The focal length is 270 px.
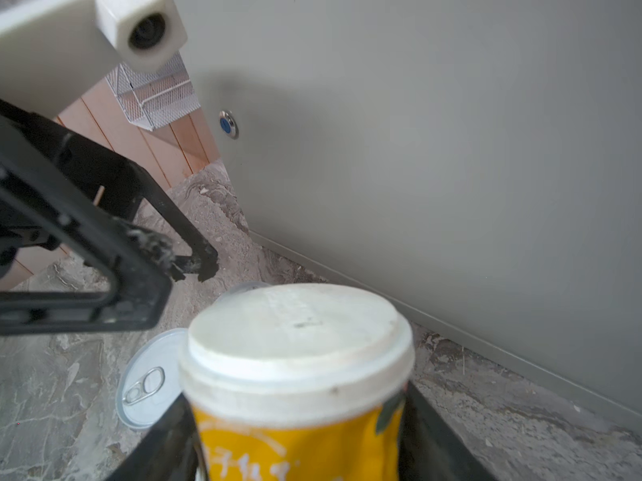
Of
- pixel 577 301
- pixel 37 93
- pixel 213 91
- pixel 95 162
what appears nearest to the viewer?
pixel 37 93

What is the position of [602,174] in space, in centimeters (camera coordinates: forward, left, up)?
(12.8, -11.9, 2.7)

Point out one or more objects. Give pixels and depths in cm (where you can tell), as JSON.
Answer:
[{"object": "round lock", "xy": [229, 124], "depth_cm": 26.1}, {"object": "yellow white-lidded can", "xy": [294, 354]}]

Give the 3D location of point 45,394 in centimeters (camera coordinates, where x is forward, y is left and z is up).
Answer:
(27.3, 31.1, -16.3)

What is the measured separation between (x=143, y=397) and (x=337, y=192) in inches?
8.60

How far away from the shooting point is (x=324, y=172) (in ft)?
0.742

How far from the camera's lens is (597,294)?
162 millimetres

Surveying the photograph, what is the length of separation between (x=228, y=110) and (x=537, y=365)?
32.7cm

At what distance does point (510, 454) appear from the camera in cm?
20.3

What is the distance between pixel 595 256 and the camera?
0.150 metres

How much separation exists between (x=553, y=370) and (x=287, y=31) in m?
0.288

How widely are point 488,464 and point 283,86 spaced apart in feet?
0.950

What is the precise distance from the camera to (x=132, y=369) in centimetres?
21.6

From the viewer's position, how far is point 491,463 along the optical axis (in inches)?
7.89

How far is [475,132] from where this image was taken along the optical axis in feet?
0.472

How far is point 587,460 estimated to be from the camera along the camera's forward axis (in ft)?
0.649

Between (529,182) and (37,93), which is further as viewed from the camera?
(529,182)

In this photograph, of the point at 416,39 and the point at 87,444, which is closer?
the point at 416,39
